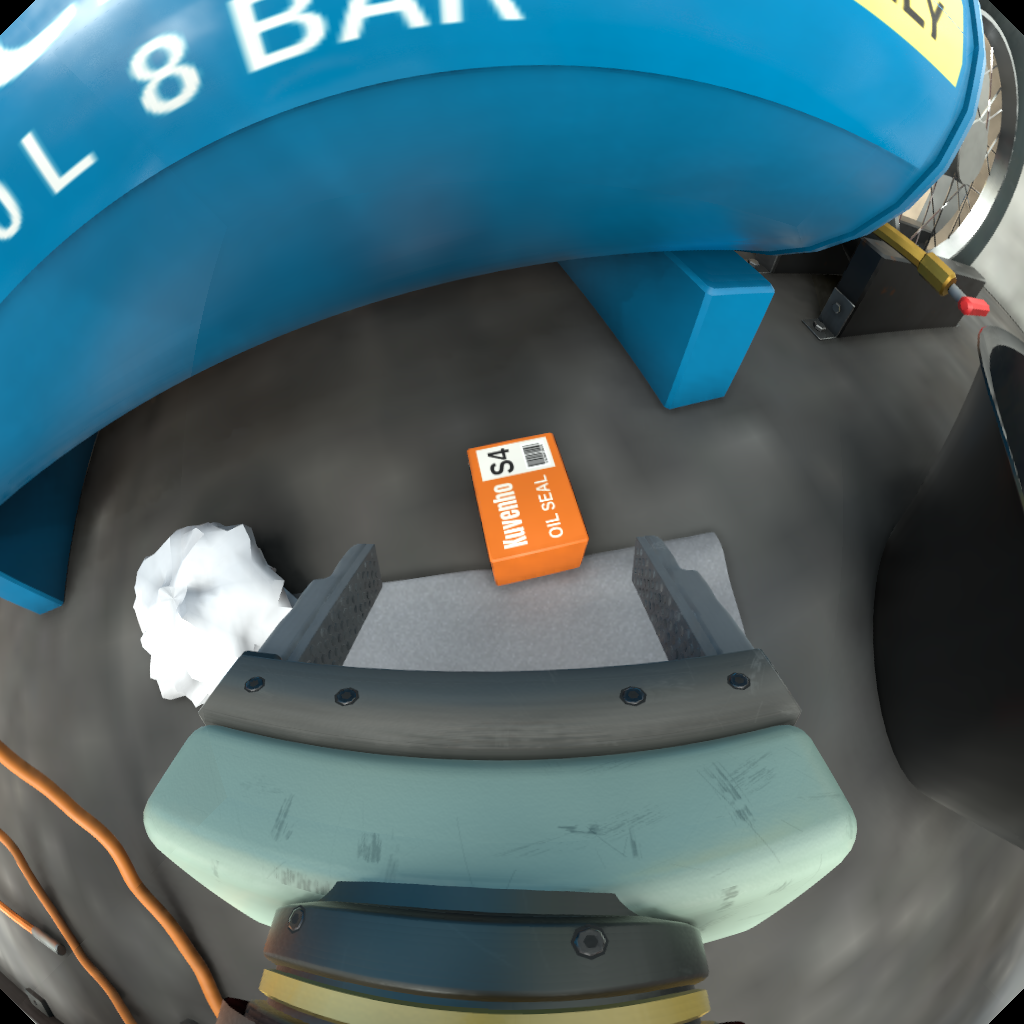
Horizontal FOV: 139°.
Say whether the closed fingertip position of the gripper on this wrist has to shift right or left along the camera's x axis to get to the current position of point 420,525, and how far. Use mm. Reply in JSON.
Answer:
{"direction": "left", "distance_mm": 54}

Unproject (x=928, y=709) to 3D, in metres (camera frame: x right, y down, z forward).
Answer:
(0.230, 0.109, 0.132)

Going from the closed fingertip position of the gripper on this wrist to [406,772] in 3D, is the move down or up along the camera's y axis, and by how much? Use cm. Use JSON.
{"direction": "down", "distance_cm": 1.8}

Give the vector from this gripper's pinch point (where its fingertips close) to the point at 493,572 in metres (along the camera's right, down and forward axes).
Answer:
(-0.007, 0.012, 0.056)

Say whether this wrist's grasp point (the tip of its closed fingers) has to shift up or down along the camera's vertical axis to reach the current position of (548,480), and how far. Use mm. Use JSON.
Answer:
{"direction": "up", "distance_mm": 37}

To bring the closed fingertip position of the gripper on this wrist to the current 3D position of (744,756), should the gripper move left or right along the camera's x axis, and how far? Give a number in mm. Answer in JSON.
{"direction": "right", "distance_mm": 38}

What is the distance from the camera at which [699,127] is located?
0.084 meters

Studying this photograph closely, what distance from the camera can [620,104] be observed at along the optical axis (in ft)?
0.247

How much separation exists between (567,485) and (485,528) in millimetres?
49

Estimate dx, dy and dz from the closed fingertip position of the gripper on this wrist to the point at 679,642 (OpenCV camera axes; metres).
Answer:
(0.050, 0.017, -0.054)

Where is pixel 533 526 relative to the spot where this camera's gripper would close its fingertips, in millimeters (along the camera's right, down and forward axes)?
(14, -13, 48)

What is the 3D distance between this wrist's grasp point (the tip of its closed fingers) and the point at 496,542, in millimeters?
45

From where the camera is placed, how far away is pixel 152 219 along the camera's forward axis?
0.061 metres

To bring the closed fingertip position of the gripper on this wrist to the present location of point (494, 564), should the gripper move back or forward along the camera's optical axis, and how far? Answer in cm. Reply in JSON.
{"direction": "forward", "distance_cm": 4.4}

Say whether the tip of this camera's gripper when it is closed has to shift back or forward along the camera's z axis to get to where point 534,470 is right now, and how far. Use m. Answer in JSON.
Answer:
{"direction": "forward", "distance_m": 0.063}

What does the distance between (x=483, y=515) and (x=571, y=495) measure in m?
0.047

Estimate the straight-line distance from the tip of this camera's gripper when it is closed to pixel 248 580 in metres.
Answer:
0.149

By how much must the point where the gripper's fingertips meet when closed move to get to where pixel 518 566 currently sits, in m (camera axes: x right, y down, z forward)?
(0.006, 0.008, 0.054)

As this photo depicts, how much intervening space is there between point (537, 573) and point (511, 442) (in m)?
0.075

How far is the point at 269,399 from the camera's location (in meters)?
0.318
